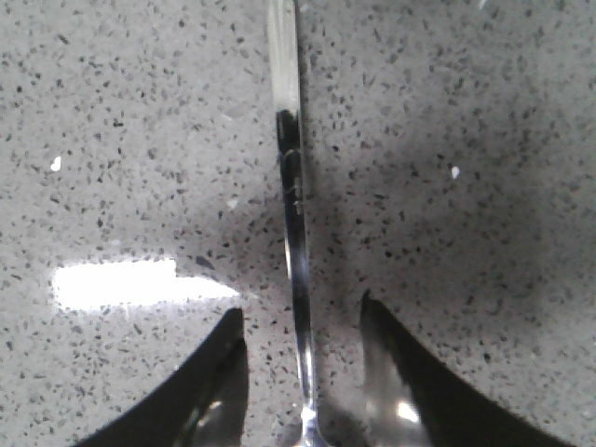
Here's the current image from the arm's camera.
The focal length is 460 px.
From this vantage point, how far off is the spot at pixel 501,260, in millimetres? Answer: 151 mm
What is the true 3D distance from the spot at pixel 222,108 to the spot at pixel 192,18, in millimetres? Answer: 29 mm
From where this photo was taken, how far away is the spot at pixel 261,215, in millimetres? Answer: 151 mm
